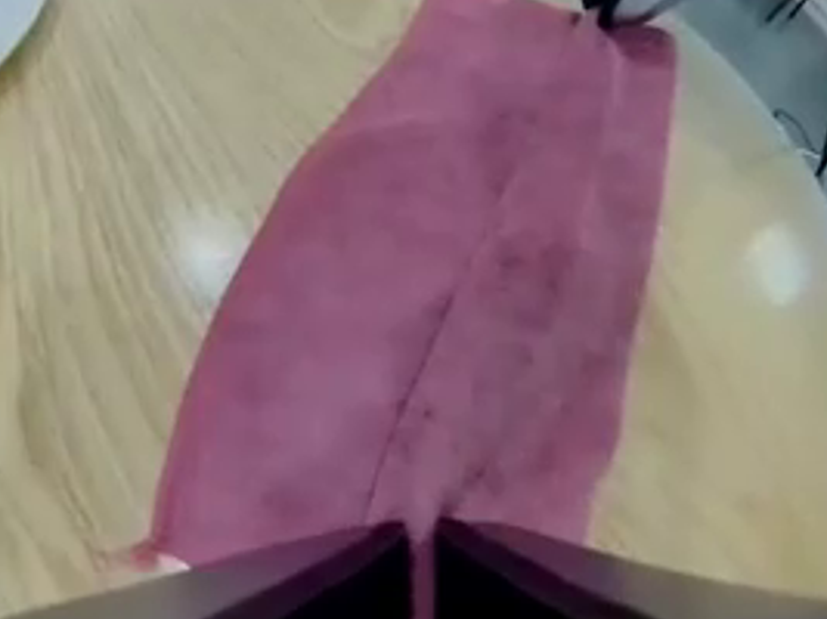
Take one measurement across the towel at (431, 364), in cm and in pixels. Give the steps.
Real size ≈ 13.0 cm
Edges: (239, 271), (613, 452)
Size in the image = √((613 - 239)² + (452 - 271)²) = 415 px
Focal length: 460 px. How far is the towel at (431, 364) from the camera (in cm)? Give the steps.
Distance = focal length × real size / size in the image = 460 × 13.0 / 415 = 14.4 cm
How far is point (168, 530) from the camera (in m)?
0.11
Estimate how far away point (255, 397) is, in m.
0.13
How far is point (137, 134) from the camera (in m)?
0.15
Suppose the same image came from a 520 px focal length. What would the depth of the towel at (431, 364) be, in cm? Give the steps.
Distance = focal length × real size / size in the image = 520 × 13.0 / 415 = 16.3 cm
